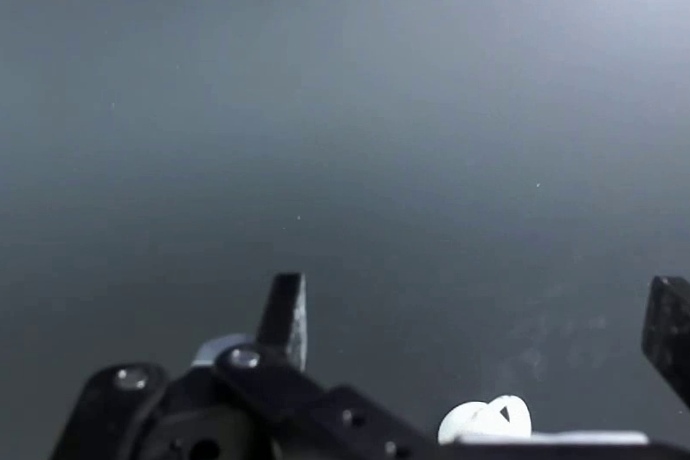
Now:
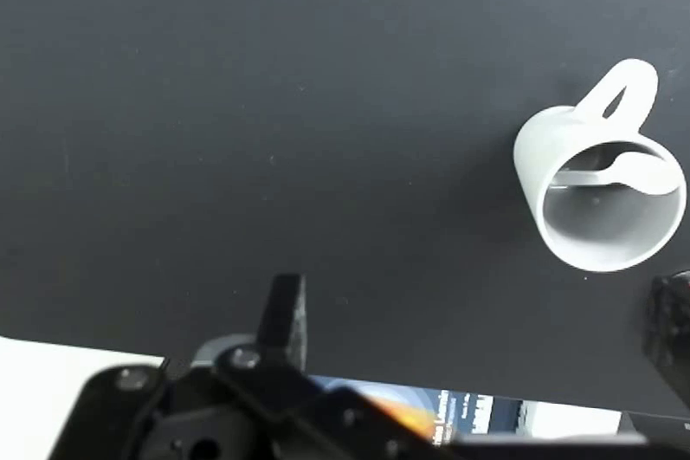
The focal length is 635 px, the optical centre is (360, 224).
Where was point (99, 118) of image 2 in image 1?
out of view
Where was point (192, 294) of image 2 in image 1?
out of view
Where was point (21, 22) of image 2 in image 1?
[26, 446]
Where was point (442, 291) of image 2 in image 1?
out of view
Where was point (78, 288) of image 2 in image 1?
out of view
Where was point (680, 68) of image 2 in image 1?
[539, 359]
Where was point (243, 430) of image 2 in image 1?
on the gripper
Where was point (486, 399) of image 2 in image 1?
out of view
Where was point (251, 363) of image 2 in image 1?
on the gripper
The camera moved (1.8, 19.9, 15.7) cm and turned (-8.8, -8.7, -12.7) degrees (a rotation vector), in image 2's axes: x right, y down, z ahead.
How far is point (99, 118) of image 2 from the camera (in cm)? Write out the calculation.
In image 1: out of view, so can't triangulate
Depth by eye ≈ 49.7 cm
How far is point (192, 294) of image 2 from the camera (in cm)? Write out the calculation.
In image 1: out of view, so can't triangulate
Depth by eye ≈ 55.0 cm
